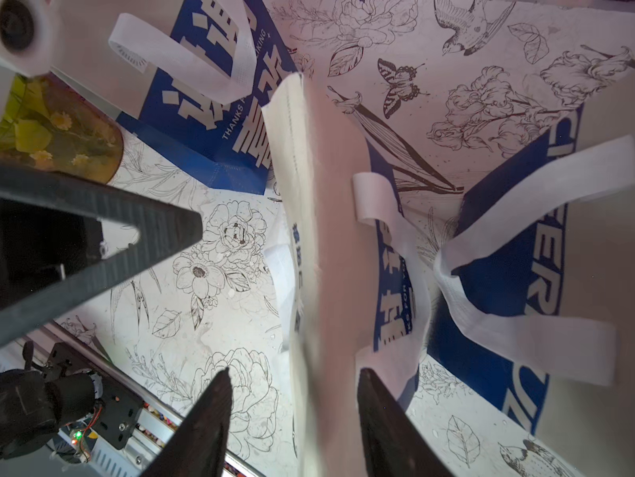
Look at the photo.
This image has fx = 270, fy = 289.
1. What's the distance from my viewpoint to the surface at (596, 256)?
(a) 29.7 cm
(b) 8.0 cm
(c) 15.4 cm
c
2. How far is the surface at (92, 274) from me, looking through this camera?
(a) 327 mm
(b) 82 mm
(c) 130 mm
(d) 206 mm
b
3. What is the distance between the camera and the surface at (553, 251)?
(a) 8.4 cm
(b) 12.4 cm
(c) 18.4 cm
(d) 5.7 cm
c
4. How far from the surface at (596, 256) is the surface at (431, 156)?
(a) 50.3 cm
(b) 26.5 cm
b
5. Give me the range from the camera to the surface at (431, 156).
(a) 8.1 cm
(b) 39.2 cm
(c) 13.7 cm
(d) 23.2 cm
b
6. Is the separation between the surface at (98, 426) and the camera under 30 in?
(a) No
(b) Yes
b
